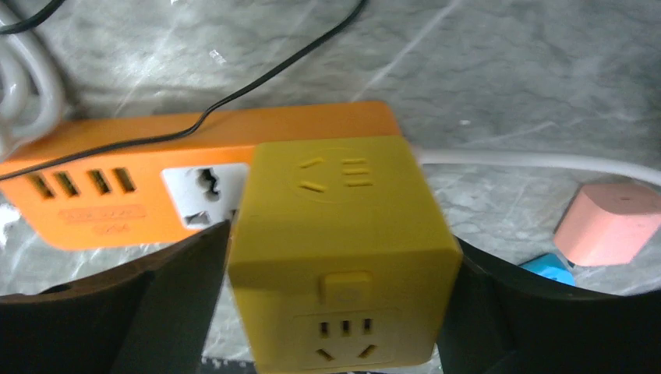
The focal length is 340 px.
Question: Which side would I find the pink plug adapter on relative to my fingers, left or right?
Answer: Should be right.

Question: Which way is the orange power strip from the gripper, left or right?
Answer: The orange power strip? left.

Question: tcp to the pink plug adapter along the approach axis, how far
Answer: 2.0cm from the fingertips.

